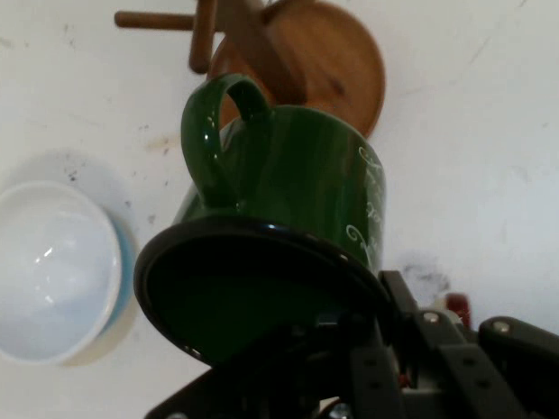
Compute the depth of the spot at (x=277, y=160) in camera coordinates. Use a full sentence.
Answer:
The camera sees the spot at (x=277, y=160) at a depth of 0.169 m.
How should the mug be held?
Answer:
Firmly, by its handle or rim.
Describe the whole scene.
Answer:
A dark green mug with a black rim is tipped with its opening toward the camera, right by the black gripper. Behind it is a wooden stand with a round base and pegs, and to the left is a bowl that is white inside and light blue outside. They are above or on a white, slightly marked surface.
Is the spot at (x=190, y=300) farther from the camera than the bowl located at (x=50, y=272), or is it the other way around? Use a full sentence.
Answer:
Between the spot at (x=190, y=300) and the bowl located at (x=50, y=272), the more distant from the lens is the bowl located at (x=50, y=272).
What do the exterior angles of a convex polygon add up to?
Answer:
Taking one at each vertex, they always add up to 360 degrees.
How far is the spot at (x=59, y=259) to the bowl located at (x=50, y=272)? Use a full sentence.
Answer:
A string stretched from the spot at (x=59, y=259) to the bowl located at (x=50, y=272) would measure 0.014 m.
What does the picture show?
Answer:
A black gripper is at a tilted green mug over a white surface, with a wooden peg stand and a bowl nearby.
